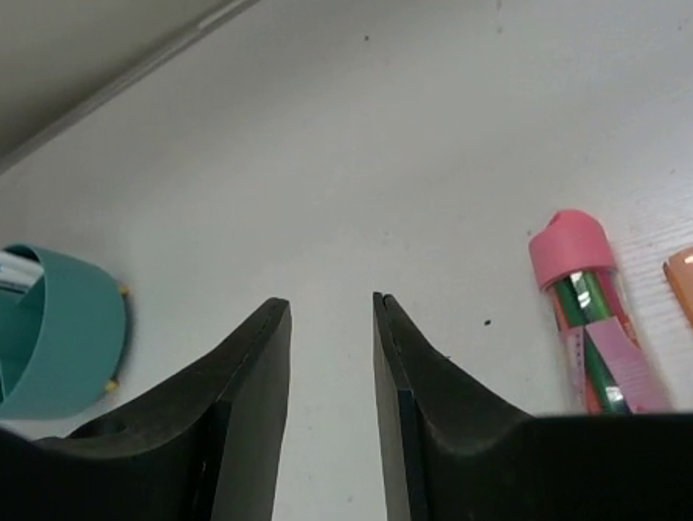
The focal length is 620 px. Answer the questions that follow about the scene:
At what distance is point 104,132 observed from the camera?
0.686 m

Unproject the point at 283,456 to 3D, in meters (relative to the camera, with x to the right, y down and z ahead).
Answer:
(-0.043, 0.135, 0.431)

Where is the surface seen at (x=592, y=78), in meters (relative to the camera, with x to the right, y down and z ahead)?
(0.154, -0.114, 0.375)

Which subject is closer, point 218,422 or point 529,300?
point 218,422

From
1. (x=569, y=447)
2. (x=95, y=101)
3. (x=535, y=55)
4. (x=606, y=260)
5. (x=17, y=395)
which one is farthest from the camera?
(x=95, y=101)

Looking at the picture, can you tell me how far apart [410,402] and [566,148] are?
327 millimetres

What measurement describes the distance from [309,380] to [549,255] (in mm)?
194

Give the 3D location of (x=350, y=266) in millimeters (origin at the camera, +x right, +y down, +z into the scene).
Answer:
(3, 4, 442)

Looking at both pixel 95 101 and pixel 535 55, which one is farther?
pixel 95 101

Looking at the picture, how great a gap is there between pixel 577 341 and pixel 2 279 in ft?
1.504

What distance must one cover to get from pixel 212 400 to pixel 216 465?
13mm

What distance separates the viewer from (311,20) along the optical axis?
0.539 metres

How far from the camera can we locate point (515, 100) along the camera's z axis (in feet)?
1.319

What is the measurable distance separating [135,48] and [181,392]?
705 mm

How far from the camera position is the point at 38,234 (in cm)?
70.9

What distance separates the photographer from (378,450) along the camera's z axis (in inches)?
15.43

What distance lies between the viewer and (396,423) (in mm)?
83

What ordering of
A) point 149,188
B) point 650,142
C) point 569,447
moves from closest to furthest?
1. point 569,447
2. point 650,142
3. point 149,188

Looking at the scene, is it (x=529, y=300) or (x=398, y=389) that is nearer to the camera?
(x=398, y=389)

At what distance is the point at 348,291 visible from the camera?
437 mm

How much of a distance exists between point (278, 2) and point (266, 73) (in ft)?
0.257

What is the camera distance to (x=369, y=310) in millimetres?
423

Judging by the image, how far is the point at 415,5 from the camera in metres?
0.474
